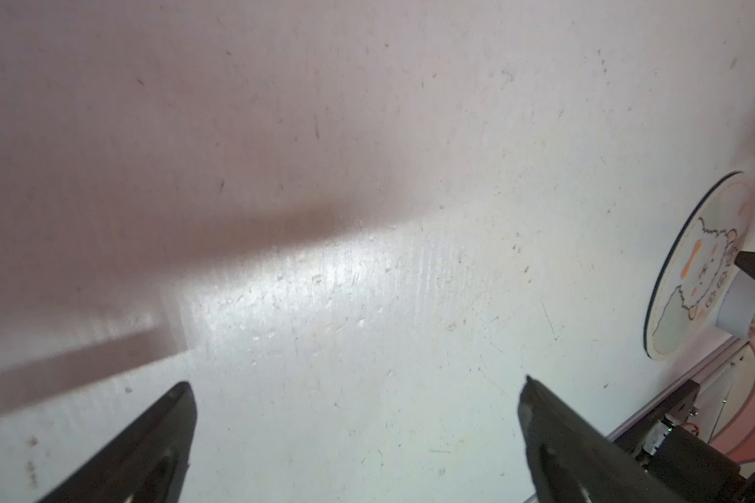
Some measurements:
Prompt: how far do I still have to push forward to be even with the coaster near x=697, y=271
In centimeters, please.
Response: 18.9 centimeters.

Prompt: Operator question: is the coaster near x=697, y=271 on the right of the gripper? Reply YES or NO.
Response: YES.

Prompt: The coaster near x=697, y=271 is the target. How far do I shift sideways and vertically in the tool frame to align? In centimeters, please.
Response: 32.2 centimeters right, then 9.2 centimeters down.

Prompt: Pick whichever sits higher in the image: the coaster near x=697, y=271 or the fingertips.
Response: The coaster near x=697, y=271.

